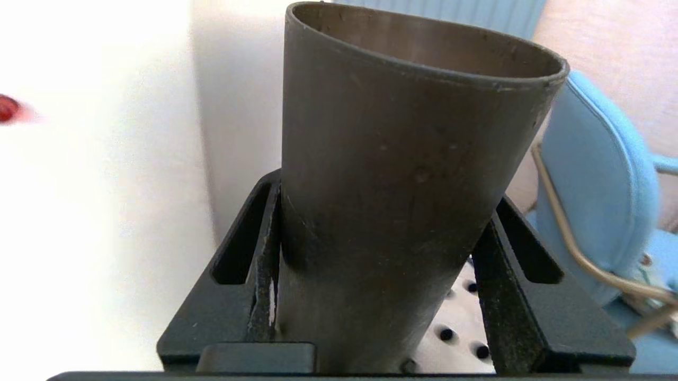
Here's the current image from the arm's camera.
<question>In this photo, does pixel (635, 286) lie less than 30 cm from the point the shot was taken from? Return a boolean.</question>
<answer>false</answer>
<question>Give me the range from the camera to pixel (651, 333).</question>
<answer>~56.7 cm</answer>
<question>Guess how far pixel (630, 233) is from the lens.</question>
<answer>~49.3 cm</answer>
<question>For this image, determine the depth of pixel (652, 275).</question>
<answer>~53.0 cm</answer>
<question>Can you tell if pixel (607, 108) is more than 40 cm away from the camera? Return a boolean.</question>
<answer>true</answer>
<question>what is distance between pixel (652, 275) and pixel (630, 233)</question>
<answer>~10.3 cm</answer>
